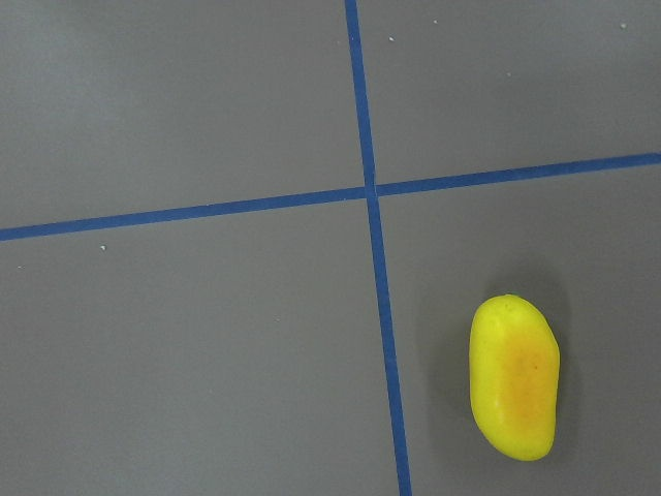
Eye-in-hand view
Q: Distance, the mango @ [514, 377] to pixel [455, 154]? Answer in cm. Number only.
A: 17.6
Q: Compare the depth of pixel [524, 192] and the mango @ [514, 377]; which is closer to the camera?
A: mango @ [514, 377]
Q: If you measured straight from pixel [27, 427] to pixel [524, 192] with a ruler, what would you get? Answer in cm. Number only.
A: 45.6
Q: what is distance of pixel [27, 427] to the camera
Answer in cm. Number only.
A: 40.3
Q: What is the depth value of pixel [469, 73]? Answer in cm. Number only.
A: 38.7
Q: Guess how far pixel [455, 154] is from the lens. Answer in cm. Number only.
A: 38.6
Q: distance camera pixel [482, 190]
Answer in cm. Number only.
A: 38.5
